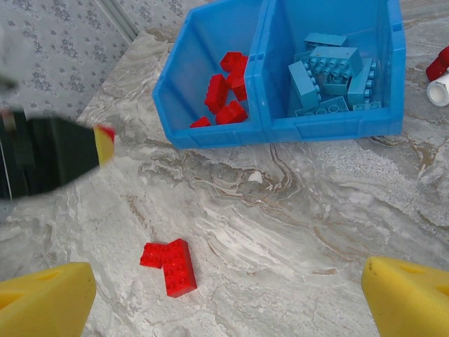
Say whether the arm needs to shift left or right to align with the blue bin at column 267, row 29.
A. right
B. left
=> A. right
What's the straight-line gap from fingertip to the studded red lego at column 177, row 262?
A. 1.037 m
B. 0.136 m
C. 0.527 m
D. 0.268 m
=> D. 0.268 m
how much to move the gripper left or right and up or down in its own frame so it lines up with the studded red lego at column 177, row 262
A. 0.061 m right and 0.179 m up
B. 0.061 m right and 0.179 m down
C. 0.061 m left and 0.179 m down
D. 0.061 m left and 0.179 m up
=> C. 0.061 m left and 0.179 m down
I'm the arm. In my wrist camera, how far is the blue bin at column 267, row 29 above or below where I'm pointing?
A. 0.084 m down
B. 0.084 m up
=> B. 0.084 m up
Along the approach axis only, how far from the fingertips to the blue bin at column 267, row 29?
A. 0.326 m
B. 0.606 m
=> A. 0.326 m
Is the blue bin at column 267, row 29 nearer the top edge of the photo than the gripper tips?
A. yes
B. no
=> A. yes
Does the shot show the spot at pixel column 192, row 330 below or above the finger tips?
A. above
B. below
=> B. below
